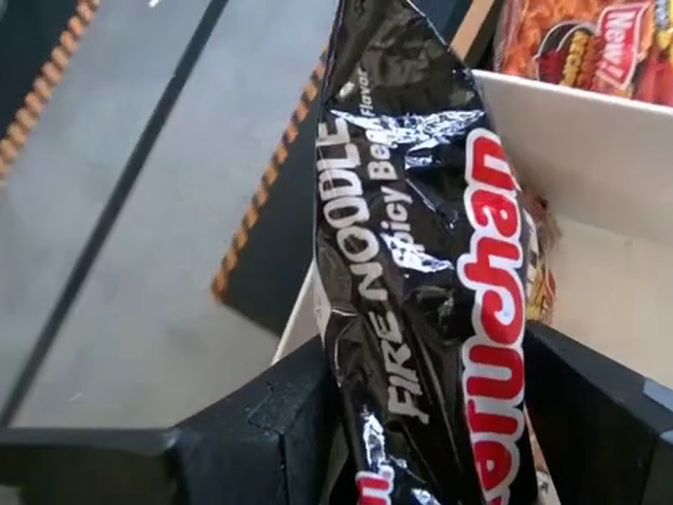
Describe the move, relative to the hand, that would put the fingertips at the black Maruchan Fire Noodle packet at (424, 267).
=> Looks like 0.5 centimetres left, 2.8 centimetres up and 2.6 centimetres back.
